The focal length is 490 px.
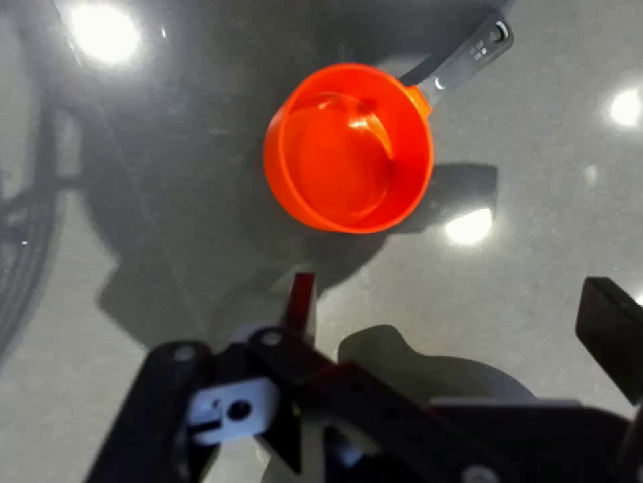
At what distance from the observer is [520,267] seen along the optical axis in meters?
0.28

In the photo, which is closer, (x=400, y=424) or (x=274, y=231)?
(x=400, y=424)

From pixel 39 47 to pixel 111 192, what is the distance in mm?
70

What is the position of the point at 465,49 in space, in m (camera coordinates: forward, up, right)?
(0.254, 0.101, 0.076)

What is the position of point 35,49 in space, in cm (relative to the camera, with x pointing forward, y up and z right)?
(23.1, 8.6, -12.7)

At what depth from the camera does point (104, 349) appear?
25.8 centimetres

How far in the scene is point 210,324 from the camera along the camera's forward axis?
0.26 meters

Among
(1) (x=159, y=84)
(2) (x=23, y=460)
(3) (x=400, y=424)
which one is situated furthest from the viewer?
(2) (x=23, y=460)

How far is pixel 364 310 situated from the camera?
27.2 cm

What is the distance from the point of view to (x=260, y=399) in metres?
0.11

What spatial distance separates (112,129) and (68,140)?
2.0cm

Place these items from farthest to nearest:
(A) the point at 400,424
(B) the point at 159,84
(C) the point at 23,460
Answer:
(C) the point at 23,460
(B) the point at 159,84
(A) the point at 400,424

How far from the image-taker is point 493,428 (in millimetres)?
87

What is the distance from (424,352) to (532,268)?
80mm

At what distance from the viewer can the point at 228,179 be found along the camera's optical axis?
25.1 centimetres

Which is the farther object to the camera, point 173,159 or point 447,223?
point 447,223

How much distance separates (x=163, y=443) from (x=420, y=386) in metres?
0.22

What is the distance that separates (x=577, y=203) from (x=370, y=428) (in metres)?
0.25

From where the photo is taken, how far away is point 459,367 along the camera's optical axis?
28.5 centimetres

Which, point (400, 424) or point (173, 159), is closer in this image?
point (400, 424)

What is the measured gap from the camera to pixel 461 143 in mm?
262

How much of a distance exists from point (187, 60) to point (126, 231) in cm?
8.8

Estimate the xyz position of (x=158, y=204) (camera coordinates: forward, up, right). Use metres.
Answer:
(0.249, 0.018, -0.080)
